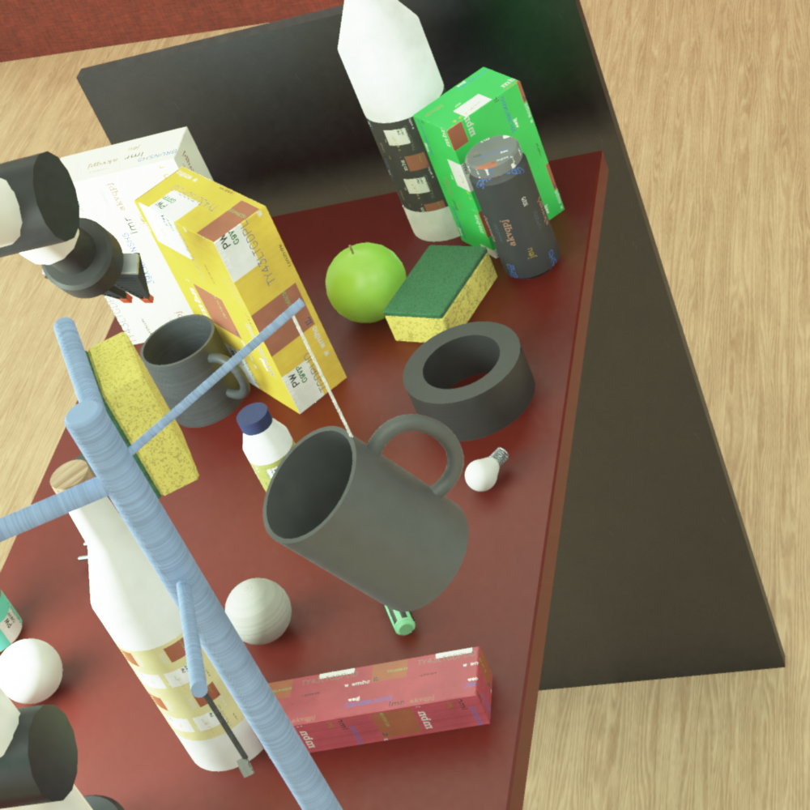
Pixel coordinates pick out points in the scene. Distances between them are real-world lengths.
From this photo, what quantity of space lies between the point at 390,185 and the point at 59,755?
948mm

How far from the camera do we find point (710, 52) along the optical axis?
151.65 inches

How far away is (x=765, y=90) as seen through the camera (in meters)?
3.66

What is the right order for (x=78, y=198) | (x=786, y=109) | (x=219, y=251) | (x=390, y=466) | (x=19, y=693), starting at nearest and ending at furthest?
(x=390, y=466) < (x=19, y=693) < (x=219, y=251) < (x=78, y=198) < (x=786, y=109)

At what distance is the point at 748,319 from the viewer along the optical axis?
312.0 cm

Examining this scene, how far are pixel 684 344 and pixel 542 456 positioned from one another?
0.63m

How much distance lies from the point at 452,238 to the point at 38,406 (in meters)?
2.00

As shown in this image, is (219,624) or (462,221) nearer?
(219,624)

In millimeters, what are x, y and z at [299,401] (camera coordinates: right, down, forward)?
(-105, -4, 1732)

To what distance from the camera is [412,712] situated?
1351mm

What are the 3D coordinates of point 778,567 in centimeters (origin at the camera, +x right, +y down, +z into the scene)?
(56.7, 24.6, 265.5)

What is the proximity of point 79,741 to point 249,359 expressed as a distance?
44.2 centimetres

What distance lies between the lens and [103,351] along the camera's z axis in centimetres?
106.5

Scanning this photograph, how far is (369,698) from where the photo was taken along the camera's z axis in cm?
136.6

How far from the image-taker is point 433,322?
1.73m

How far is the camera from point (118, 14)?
491.0cm
